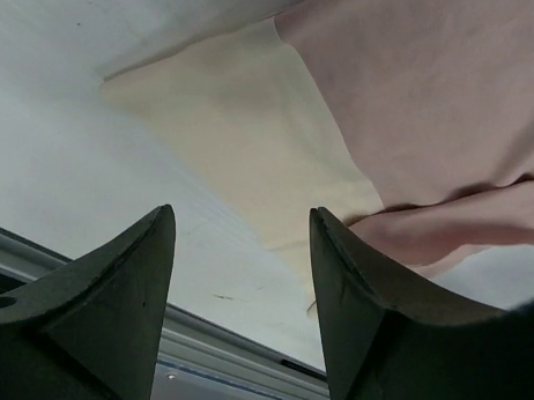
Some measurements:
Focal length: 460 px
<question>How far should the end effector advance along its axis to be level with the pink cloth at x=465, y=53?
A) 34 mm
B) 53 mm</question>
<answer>B</answer>
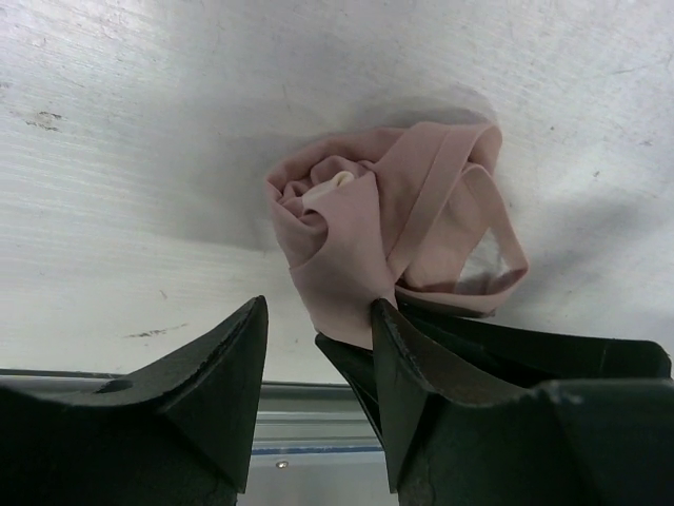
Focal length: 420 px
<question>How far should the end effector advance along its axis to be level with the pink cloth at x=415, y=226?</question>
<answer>12 mm</answer>
